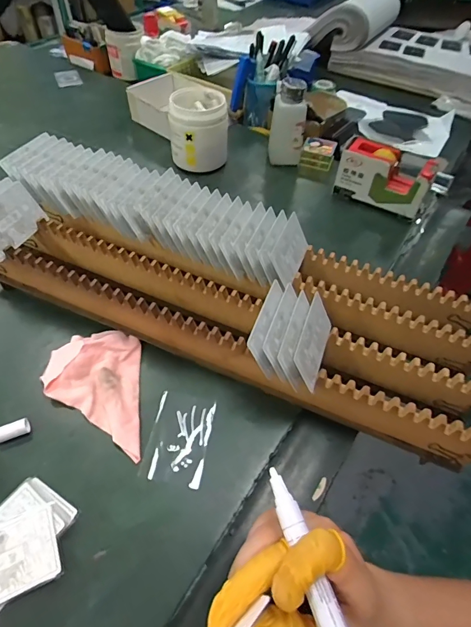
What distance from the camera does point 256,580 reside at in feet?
0.71

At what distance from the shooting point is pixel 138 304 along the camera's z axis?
386mm

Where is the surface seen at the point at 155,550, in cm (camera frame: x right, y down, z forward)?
(-6.7, 19.8, 31.6)

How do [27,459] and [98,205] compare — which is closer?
[27,459]

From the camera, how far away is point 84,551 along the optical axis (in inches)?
12.06

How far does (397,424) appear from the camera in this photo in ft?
1.17

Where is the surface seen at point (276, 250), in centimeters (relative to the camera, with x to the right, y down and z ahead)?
(4.4, -6.8, 40.6)

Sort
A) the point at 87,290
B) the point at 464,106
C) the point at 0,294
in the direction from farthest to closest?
the point at 464,106
the point at 0,294
the point at 87,290

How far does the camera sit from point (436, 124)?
0.79 m

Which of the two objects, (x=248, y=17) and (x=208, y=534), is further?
(x=248, y=17)

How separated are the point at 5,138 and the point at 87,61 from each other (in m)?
0.36

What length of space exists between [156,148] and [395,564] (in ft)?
3.60

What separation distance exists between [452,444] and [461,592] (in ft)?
0.41

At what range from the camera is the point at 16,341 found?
17.04 inches

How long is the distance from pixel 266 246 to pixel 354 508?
35.07 inches

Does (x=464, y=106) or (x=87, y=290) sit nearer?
(x=87, y=290)

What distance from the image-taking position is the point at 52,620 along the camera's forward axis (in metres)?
0.28

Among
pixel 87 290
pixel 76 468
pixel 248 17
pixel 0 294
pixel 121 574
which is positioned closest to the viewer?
pixel 121 574

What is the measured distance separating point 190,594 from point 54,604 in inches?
4.01

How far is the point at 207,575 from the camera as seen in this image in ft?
1.03

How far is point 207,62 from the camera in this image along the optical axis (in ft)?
2.67

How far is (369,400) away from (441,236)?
345 millimetres

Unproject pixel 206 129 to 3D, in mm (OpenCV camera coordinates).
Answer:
(-46, -286, 584)
